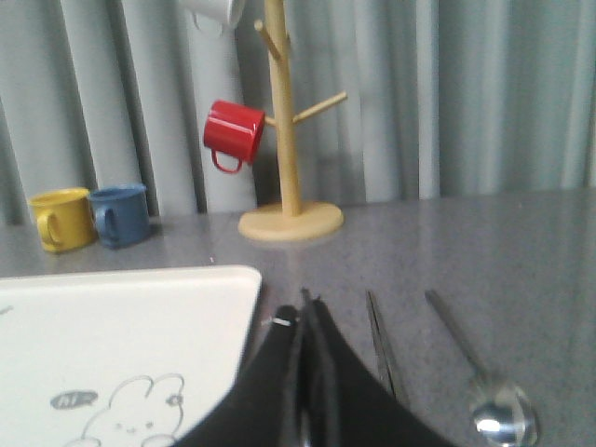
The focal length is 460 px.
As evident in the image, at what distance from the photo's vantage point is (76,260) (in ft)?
1.90

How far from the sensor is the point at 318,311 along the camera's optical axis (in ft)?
0.36

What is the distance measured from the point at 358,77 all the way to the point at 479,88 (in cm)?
17.9

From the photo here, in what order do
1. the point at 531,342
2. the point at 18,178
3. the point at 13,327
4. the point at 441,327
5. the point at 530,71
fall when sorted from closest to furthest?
the point at 531,342 < the point at 441,327 < the point at 13,327 < the point at 530,71 < the point at 18,178

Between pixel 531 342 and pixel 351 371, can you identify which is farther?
pixel 531 342

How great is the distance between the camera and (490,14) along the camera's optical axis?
0.65 m

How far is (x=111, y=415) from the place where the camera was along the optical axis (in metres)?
0.29

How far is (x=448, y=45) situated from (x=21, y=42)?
0.62 m

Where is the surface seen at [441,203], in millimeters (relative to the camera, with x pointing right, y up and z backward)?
(224, 14, -701)

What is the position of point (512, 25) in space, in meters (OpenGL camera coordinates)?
(0.310, 0.267, -0.659)

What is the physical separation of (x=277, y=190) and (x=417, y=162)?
9.02 inches

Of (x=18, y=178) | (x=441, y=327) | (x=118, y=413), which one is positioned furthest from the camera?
(x=18, y=178)

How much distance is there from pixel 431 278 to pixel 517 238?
15.4cm

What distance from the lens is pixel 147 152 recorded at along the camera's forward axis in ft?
2.41

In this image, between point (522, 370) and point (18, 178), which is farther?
point (18, 178)

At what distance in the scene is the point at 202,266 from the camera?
52.5 cm

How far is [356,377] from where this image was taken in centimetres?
7.9

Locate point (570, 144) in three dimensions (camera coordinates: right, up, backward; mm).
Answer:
(414, 102, -696)

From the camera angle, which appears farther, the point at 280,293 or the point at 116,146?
the point at 116,146

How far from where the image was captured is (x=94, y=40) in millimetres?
670

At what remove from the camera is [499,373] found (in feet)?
0.99

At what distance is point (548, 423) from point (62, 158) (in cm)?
72.0

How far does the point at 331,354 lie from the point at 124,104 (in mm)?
704
